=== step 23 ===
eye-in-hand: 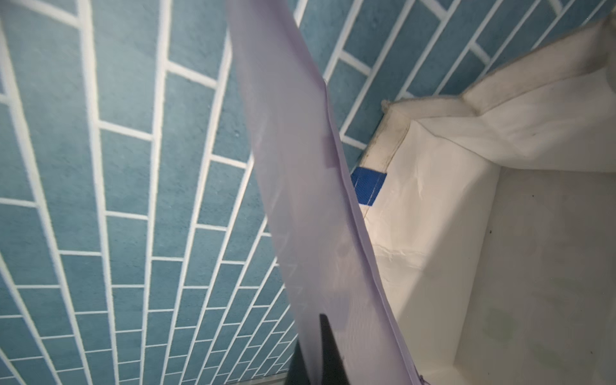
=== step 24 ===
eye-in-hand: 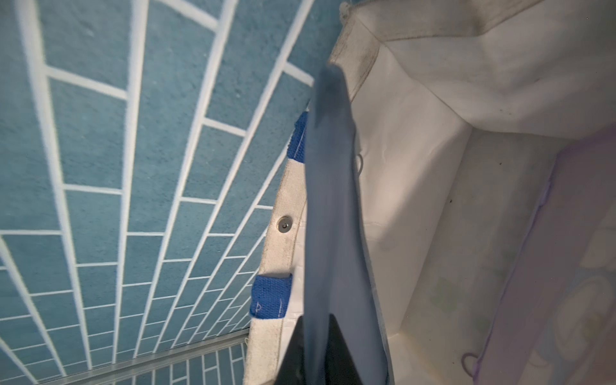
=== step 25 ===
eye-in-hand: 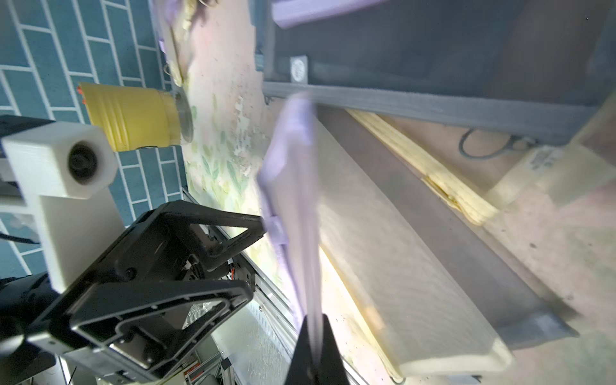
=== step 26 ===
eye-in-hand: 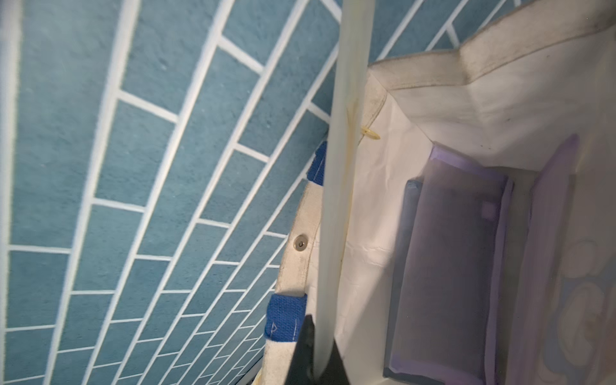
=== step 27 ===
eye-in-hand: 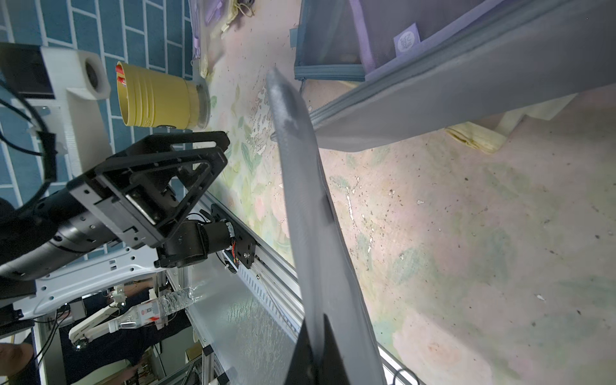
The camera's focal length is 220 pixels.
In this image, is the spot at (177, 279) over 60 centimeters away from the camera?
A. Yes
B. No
A.
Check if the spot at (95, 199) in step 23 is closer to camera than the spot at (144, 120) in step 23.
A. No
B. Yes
A.
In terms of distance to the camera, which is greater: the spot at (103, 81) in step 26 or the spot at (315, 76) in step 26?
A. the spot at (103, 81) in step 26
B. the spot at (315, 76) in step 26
B.
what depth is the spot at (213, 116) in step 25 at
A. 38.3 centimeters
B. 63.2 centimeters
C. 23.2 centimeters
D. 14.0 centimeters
A.
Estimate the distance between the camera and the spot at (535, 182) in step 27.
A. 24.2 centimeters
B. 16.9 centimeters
B.
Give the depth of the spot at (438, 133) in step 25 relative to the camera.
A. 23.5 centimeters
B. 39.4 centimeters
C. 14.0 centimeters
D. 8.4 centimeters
C.
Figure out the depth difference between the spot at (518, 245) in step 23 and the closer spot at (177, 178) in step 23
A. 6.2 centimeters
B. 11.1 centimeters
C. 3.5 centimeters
A.
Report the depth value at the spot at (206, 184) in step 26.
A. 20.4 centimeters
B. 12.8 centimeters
A.
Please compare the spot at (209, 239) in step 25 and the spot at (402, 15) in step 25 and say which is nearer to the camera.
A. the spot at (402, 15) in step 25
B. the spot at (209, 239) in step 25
A.
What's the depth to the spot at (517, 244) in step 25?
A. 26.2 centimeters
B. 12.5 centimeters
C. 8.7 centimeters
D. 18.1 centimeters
B.
